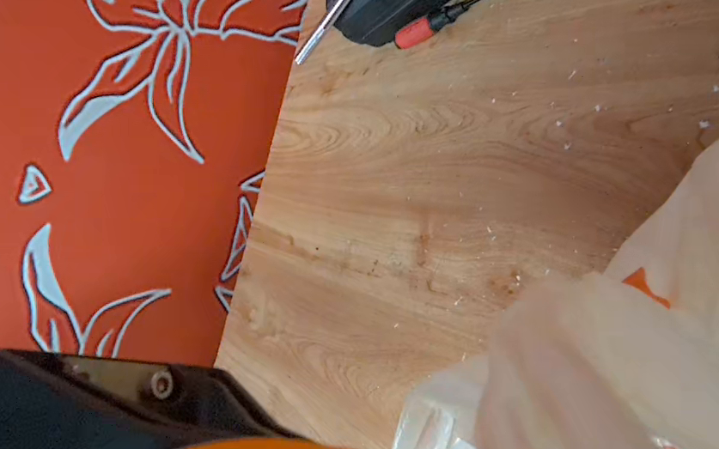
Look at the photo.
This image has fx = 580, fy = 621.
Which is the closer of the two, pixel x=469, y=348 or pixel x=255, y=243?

Pixel x=469, y=348

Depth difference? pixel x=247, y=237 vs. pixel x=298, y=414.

17.2 cm

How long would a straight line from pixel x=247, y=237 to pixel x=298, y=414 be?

24.6 cm

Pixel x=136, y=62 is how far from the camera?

67.4 cm

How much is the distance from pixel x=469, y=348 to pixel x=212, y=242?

43.8 cm

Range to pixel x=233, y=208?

76.5 cm

